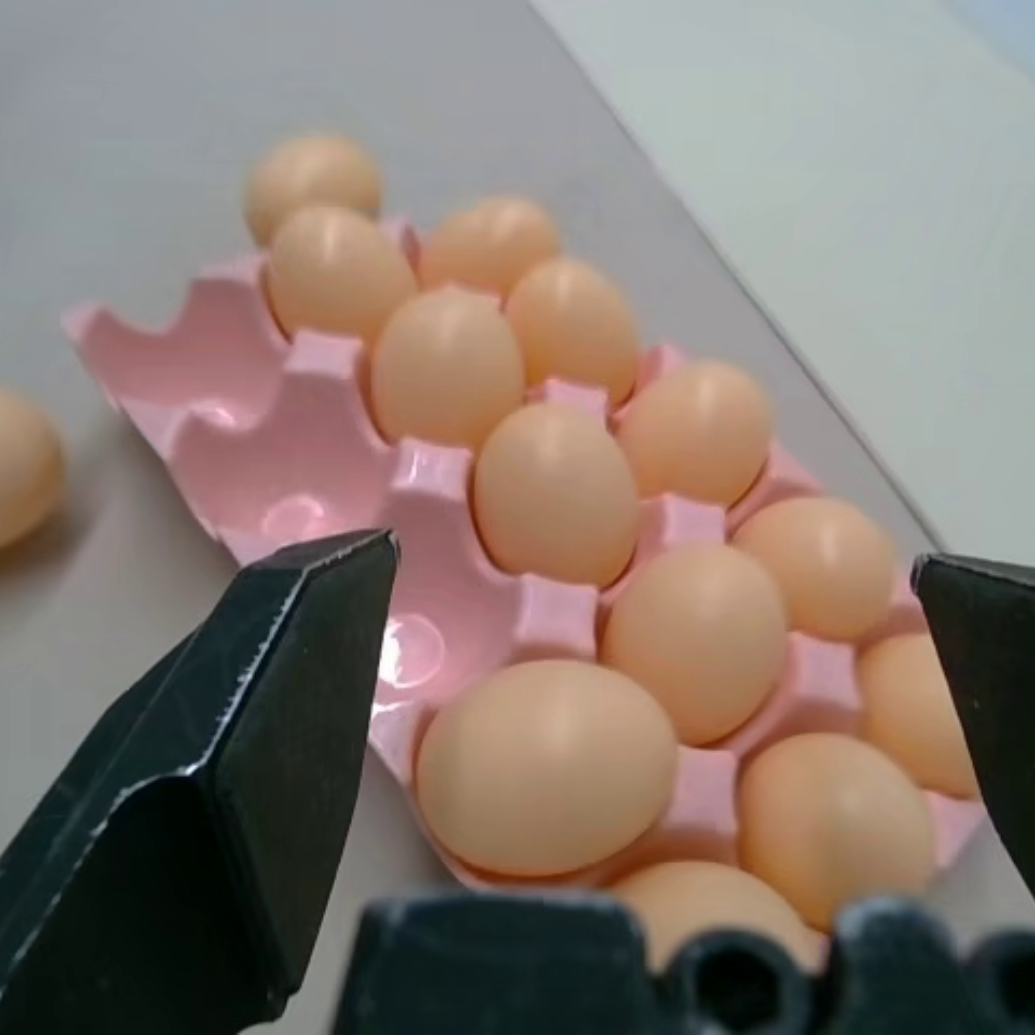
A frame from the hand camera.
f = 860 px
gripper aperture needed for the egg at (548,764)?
It measures about 0.049 meters.
